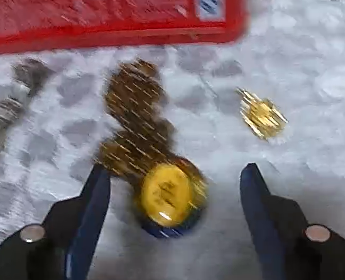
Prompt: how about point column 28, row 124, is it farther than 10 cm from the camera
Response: yes

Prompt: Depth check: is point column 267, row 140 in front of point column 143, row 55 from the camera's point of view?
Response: yes

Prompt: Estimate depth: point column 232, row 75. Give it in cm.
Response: about 18.4 cm

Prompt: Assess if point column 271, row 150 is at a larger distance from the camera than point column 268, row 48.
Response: no

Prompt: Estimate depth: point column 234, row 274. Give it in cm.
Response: about 12.6 cm

